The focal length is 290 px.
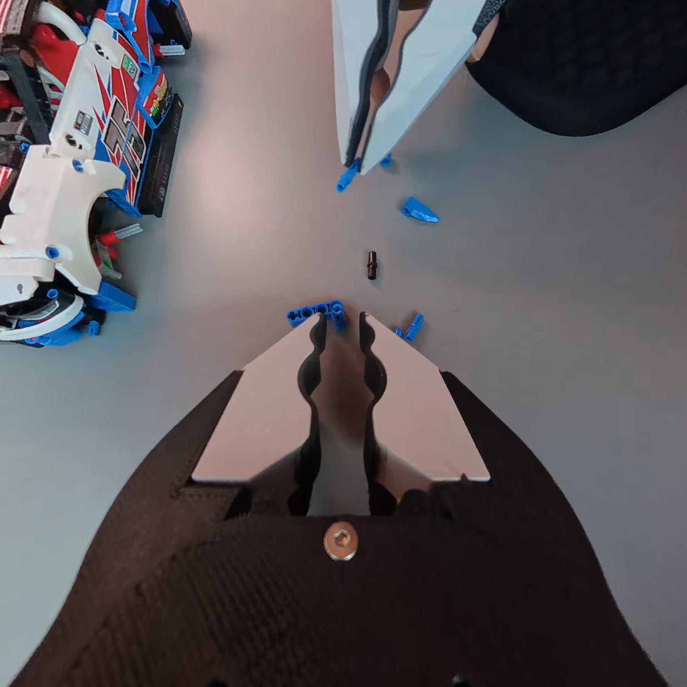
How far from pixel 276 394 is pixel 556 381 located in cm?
14.3

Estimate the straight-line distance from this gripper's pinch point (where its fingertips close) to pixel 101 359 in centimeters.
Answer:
13.9

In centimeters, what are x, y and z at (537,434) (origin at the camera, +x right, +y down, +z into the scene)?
(9.6, 4.5, 14.2)

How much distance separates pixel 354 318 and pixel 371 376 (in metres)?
0.063

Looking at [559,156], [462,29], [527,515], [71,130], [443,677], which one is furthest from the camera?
[559,156]

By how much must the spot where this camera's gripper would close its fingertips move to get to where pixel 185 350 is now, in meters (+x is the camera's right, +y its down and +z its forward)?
(-0.089, 0.018, 0.010)

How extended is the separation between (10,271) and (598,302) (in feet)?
0.942

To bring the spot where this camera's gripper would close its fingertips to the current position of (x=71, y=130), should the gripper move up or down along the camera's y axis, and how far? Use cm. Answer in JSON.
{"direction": "up", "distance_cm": 9.4}

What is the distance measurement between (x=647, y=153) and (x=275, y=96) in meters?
0.247

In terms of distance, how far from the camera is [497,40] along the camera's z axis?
18.7 centimetres

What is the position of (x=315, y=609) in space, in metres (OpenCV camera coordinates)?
(-0.004, 0.039, 0.043)

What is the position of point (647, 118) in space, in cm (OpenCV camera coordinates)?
(19.6, -14.5, 18.5)

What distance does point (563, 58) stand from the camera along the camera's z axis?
0.177 m

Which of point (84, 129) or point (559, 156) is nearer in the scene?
point (84, 129)

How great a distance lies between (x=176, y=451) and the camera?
0.227 ft

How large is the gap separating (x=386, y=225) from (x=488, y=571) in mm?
169

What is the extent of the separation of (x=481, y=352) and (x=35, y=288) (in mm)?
213

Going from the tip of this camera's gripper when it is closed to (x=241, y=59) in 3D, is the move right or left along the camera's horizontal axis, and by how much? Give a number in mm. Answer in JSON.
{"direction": "left", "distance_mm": 78}

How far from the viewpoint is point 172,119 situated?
199 mm

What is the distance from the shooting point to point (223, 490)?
2.44 inches

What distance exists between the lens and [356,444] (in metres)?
0.145

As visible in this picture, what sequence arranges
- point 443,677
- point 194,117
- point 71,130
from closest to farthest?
point 443,677 < point 71,130 < point 194,117

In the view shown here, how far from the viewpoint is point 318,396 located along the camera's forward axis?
0.152 metres

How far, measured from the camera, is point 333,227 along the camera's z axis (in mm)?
178

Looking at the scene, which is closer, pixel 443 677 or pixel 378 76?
pixel 443 677

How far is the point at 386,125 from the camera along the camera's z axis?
0.132m

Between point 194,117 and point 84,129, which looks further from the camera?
point 194,117
